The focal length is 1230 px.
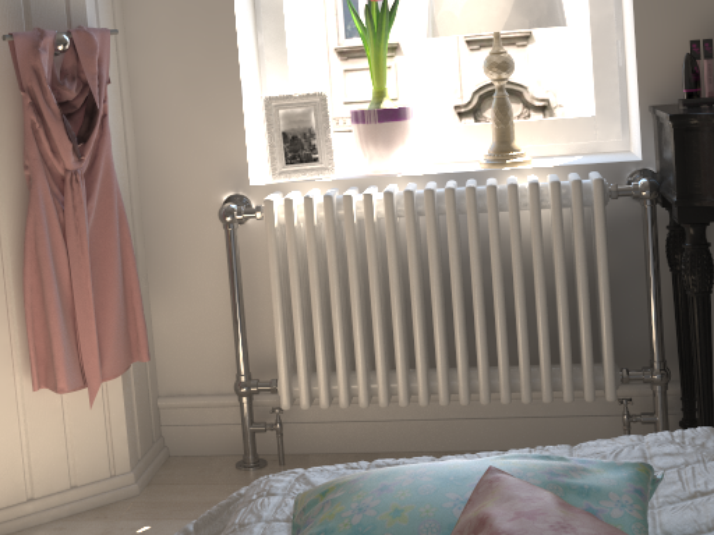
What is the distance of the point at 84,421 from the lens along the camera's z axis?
9.40 feet

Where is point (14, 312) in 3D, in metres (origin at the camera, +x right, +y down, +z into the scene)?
(-0.77, 0.10, 2.73)

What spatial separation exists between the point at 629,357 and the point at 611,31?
2.69 feet

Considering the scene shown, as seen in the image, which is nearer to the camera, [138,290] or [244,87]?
[138,290]

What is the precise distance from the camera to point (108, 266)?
9.29ft

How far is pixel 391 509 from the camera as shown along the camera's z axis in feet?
3.40

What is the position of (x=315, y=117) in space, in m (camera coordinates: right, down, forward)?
(-0.10, -0.38, 3.12)

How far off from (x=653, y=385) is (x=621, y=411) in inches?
5.9

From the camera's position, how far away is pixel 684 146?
262 cm

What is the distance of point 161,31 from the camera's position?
9.98ft

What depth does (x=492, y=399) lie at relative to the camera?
3.10 metres

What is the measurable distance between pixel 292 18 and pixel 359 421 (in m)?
1.07

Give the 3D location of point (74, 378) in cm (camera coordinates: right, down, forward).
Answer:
(-63, 25, 275)

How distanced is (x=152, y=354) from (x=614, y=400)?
3.76 feet

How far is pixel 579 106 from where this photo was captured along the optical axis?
10.5 feet

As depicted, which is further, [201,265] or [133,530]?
[201,265]

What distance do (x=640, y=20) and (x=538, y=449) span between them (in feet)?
5.46

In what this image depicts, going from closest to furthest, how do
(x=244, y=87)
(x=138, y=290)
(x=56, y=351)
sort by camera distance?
(x=56, y=351) < (x=138, y=290) < (x=244, y=87)

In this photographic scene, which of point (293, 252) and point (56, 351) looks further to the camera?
point (293, 252)

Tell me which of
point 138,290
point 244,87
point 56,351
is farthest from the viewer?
point 244,87

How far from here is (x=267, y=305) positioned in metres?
3.14

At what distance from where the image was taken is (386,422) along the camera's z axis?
3.14m

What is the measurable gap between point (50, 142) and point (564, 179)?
1.22 m
